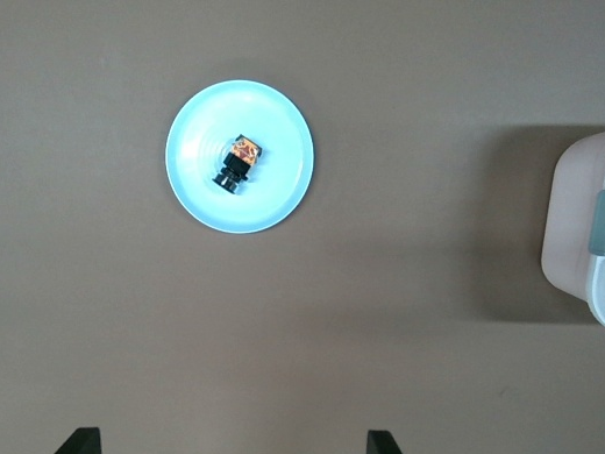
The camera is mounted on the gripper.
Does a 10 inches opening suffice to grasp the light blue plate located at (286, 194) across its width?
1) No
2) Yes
2)
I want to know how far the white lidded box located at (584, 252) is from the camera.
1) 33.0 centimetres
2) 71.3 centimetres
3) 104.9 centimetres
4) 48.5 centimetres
4)
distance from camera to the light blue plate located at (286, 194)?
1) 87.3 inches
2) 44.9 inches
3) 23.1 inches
3)
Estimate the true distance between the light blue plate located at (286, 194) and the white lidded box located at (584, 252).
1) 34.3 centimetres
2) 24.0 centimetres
1)
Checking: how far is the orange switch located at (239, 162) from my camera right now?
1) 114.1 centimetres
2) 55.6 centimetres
2)
